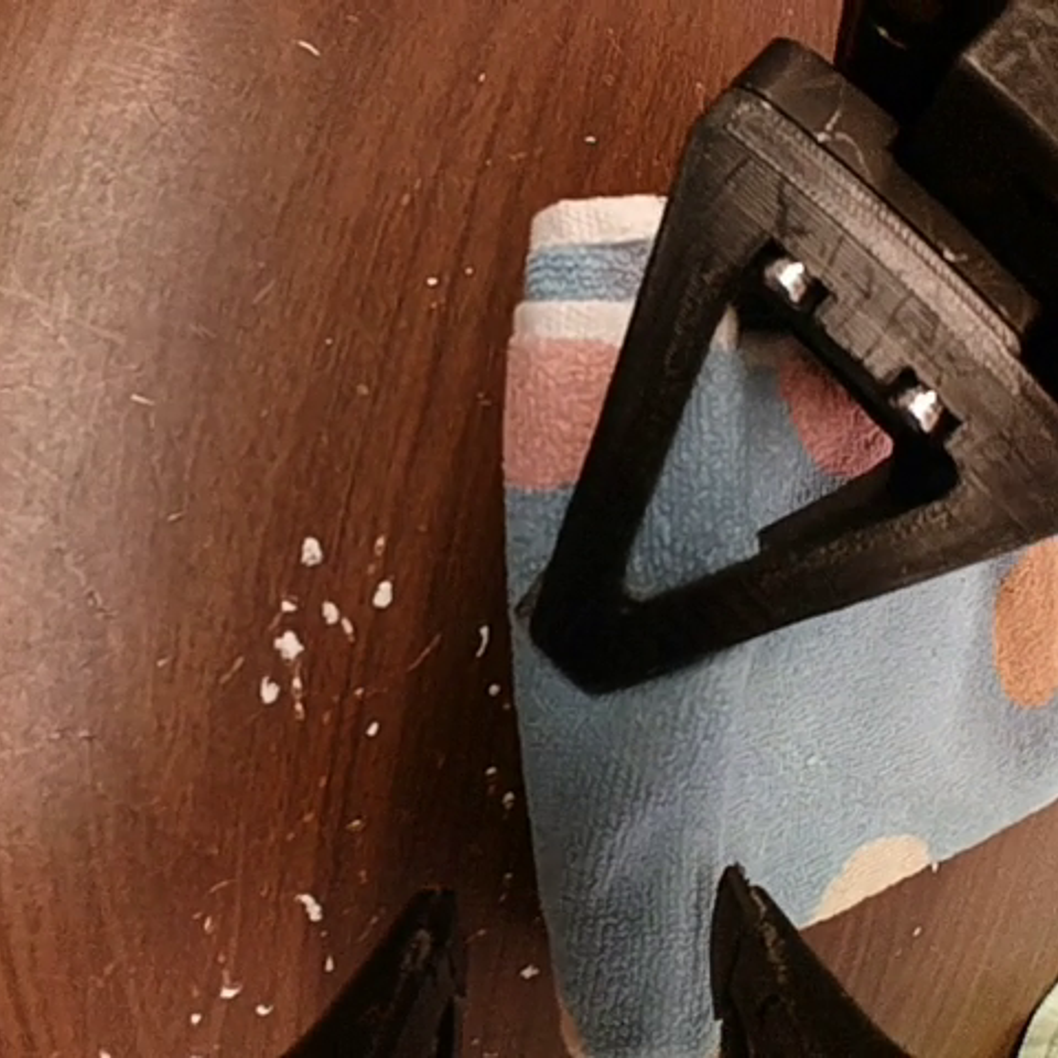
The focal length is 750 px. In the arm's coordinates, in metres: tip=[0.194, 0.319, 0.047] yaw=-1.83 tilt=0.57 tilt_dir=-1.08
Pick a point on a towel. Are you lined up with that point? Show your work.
Towel: pixel (836, 754)
Spot straight below the gripper: (524, 850)
Error right in the picture ≈ 0.063 m
Error up in the picture ≈ 0.006 m
Picture right, in the arm's axes = (cos(yaw), sin(yaw)) = (cos(-1.83), sin(-1.83)) = (-0.256, -0.967)
Picture up, in the arm's axes = (-sin(yaw), cos(yaw)) = (0.967, -0.256)
Move = error right × picture right + error up × picture up = 0.063 × (-0.256, -0.967) + 0.006 × (0.967, -0.256) = (-0.010, -0.062) m
Target = tip + move = (0.194, 0.319) + (-0.010, -0.062) = (0.184, 0.257) m
Distance to move = √((-0.010)² + (-0.062)²) = 0.063 m
Lined up (within 0.02 m)? 0.063 ≥ 0.02, so no
